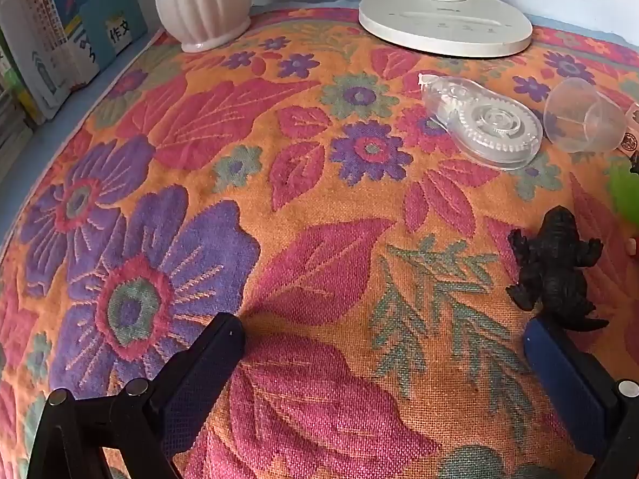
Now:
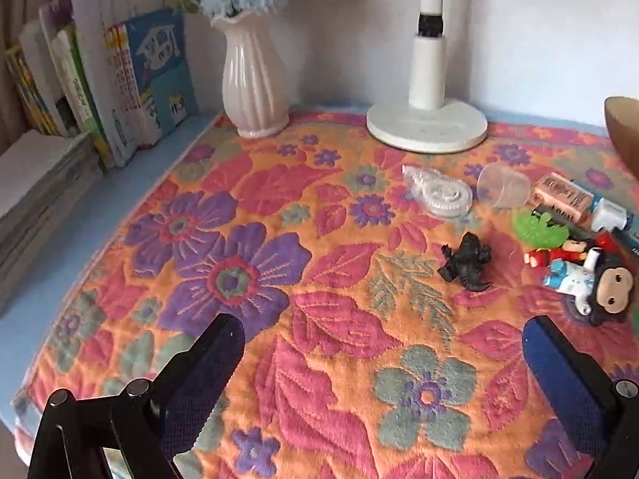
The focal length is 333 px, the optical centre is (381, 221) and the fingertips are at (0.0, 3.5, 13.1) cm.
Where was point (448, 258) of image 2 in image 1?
[522, 256]
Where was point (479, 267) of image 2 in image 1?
[581, 282]
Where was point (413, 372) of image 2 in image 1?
out of view
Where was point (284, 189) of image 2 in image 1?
[225, 120]
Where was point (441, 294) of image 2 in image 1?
[509, 333]
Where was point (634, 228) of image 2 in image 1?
out of view
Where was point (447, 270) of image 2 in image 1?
[524, 288]
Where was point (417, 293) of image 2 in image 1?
[466, 332]
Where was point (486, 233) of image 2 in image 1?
[569, 197]
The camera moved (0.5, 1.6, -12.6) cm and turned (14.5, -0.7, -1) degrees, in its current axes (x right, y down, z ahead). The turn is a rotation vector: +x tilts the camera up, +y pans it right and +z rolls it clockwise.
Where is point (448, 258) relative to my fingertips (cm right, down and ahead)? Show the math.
In image 1: (522, 256)
Lens distortion: small
With the camera's turn undone = (522, 256) rotated by (-14.5, 0.7, 1) degrees = (534, 349)
Parallax in y = 349 - 258 = 91 px
Pixels from centre = 349 - 221 = 128 px
Depth = (focal length * move down - pixels from centre * move ahead) / parallax = (333 * 1.6 - 128 * (-12.6)) / 91 = (532.8 - (-1612.8)) / 91 = 2145.6 / 91 = 23.6 cm
Right of the camera ~ 4.9 cm
Down from the camera ~ 2.7 cm
Offset = (right, down, depth) - fingertips = (4.9, 2.7, 23.6) - (0.0, 3.5, 13.1) = (4.9, -0.8, 10.5) cm
Would closing now pinch that exact spot? no
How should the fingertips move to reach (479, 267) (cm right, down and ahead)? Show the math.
In image 1: (581, 282)
Lens distortion: too large to triangulate
Depth ~ 21.6 cm
Right of the camera ~ 6.6 cm
Down from the camera ~ 3.1 cm
Offset = (right, down, depth) - fingertips = (6.6, 3.1, 21.6) - (0.0, 3.5, 13.1) = (6.6, -0.4, 8.5) cm
Would closing now pinch that exact spot? no
